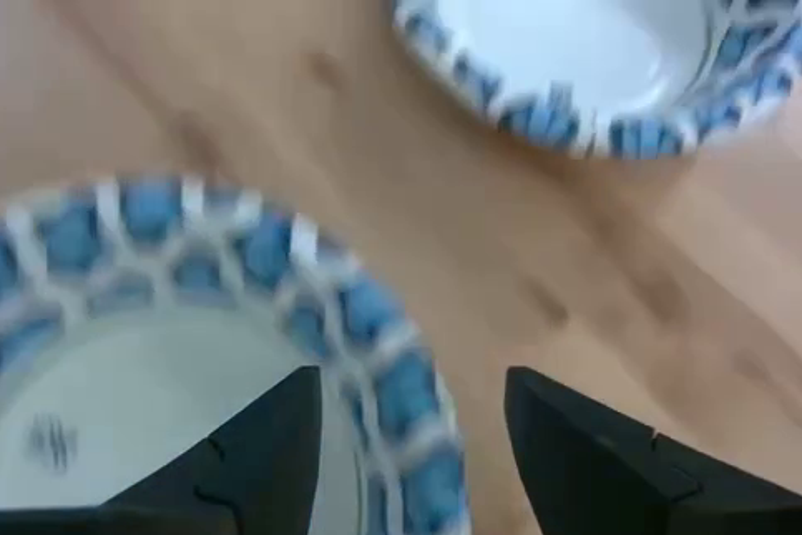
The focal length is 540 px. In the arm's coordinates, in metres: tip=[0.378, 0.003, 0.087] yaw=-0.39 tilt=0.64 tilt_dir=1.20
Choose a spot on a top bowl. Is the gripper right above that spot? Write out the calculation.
Top bowl: pixel (628, 80)
Where the gripper would land: (417, 407)
Gap right in the image ≈ 0.102 m
Gap up in the image ≈ 0.150 m
Image right, in the arm's axes = (cos(yaw), sin(yaw)) = (cos(-0.39), sin(-0.39)) = (0.925, -0.380)
Image up, in the arm's axes = (-sin(yaw), cos(yaw)) = (0.380, 0.925)
Move = gap right × image right + gap up × image up = 0.102 × (0.925, -0.380) + 0.150 × (0.380, 0.925) = (0.151, 0.100) m
Goal = tip + move = (0.378, 0.003) + (0.151, 0.100) = (0.529, 0.103) m
Length of the move = √(0.151² + 0.100²) = 0.181 m
Lined up (within 0.02 m)? 0.181 ≥ 0.02, so no
